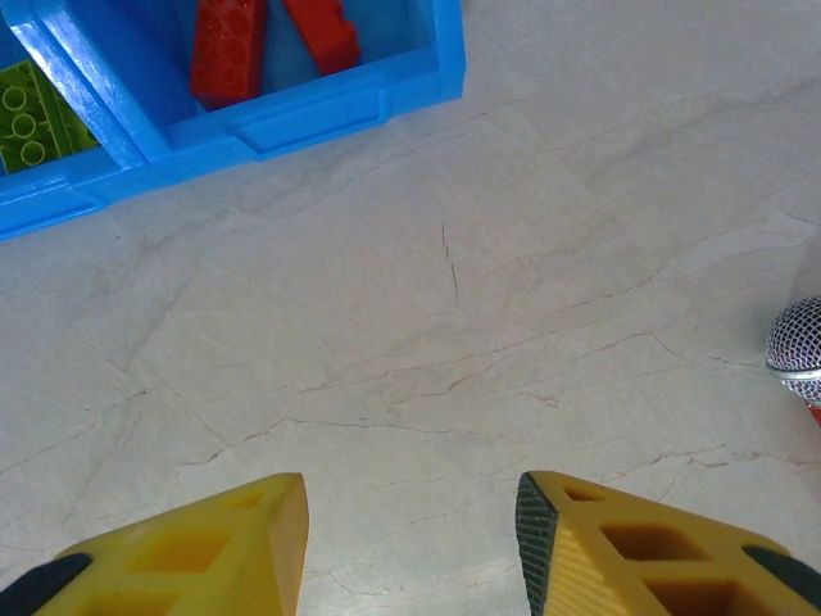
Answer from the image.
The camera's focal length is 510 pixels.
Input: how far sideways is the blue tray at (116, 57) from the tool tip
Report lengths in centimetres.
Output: Should be 11.9 cm to the left.
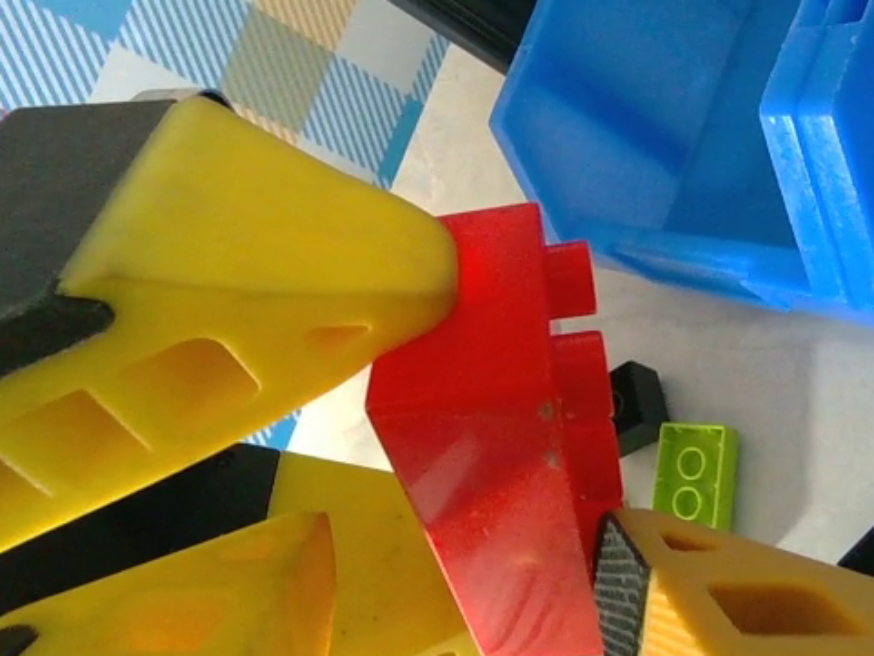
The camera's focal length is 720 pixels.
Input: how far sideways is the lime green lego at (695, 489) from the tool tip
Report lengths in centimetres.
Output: Should be 9.4 cm to the right.
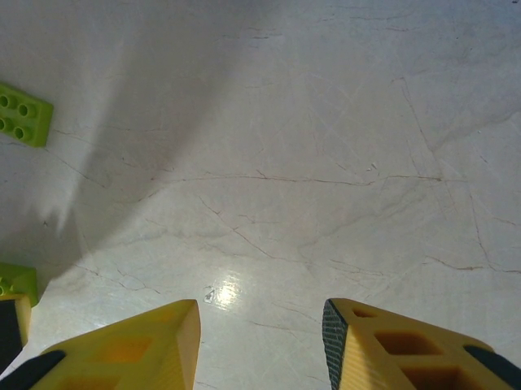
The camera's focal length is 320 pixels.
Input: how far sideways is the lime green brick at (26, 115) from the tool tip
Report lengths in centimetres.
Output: Should be 15.4 cm to the left.
